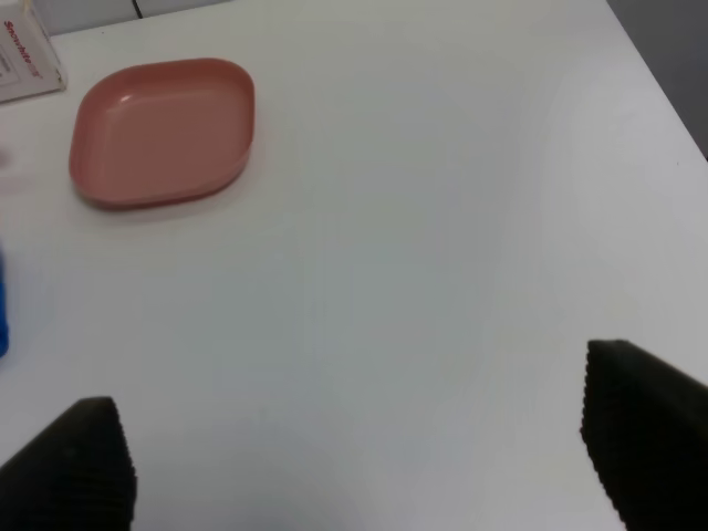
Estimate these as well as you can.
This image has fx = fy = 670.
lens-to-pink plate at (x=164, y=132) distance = 526 millimeters
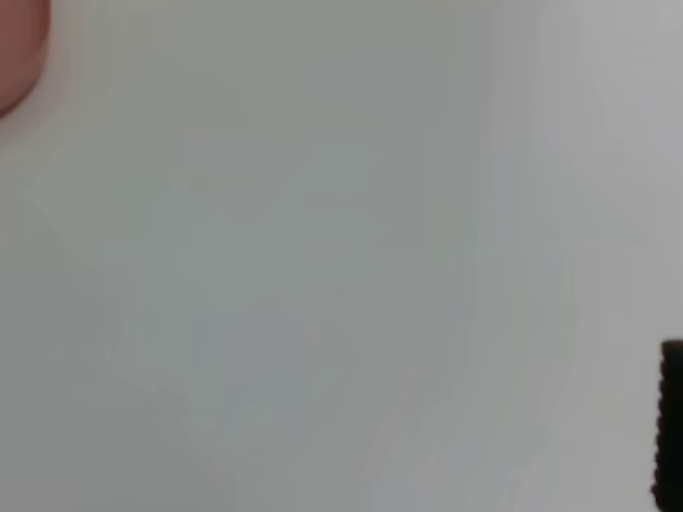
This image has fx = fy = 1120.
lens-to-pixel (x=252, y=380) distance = 394 millimeters
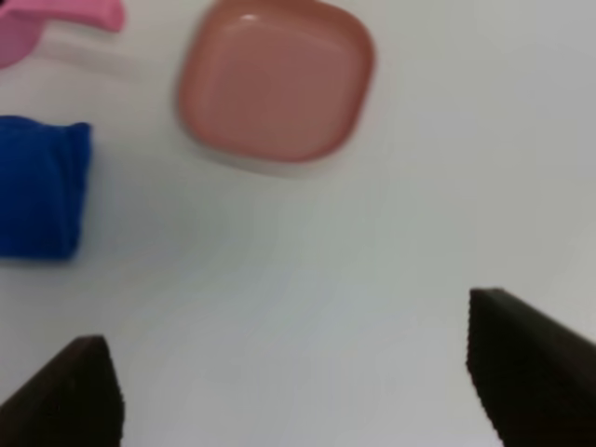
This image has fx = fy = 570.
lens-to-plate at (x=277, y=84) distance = 438 millimeters
